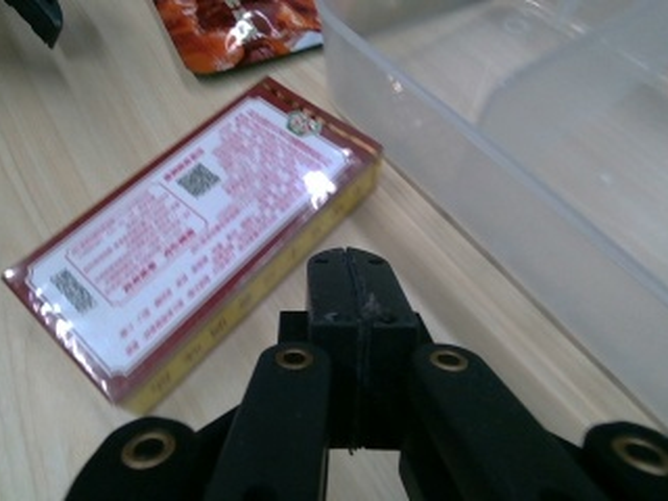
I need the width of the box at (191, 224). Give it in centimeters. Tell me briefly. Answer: The breadth of the box at (191, 224) is about 6.2 cm.
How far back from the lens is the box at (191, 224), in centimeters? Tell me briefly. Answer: The distance from the camera to the box at (191, 224) is 14.9 cm.
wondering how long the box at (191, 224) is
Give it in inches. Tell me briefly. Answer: The true length of the box at (191, 224), not its pixel size, is 4.6 in.
